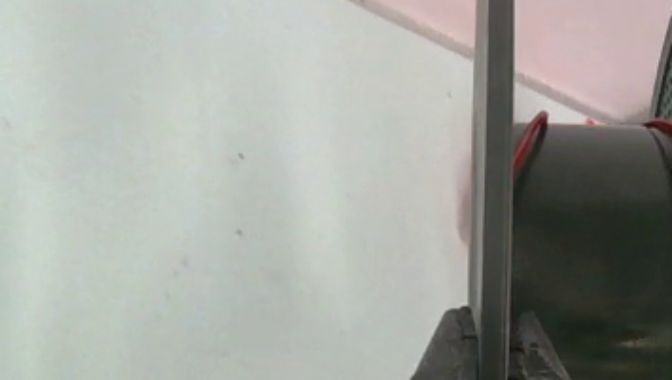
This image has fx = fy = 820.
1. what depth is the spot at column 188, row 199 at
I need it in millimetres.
Roughly 536 millimetres.
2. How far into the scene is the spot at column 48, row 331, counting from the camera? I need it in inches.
Looks like 18 inches.
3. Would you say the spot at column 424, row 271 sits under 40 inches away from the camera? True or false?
True.
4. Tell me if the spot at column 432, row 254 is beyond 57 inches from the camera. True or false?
False.
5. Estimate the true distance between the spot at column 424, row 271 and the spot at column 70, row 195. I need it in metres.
Roughly 0.27 metres in a straight line.
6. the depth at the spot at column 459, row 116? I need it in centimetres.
Around 77 centimetres.
